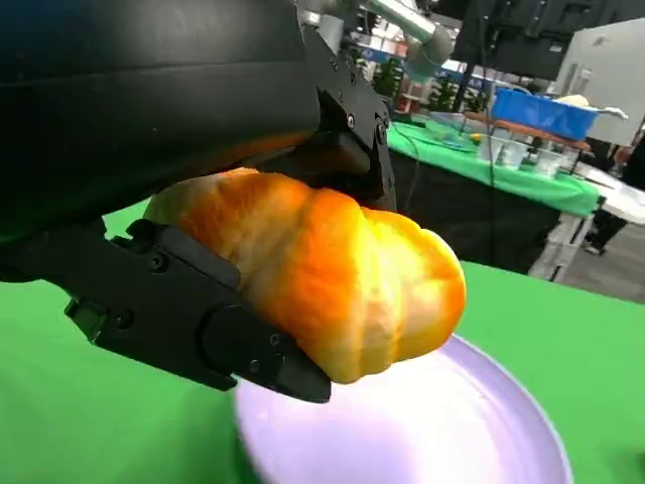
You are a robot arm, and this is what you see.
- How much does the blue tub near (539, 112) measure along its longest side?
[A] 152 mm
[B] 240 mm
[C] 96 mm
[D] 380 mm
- [B]
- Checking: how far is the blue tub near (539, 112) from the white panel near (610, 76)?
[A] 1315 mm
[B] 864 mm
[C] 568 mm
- [C]
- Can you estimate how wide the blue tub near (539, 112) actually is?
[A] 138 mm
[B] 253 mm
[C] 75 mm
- [C]
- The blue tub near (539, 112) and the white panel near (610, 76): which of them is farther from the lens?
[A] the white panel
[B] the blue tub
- [A]
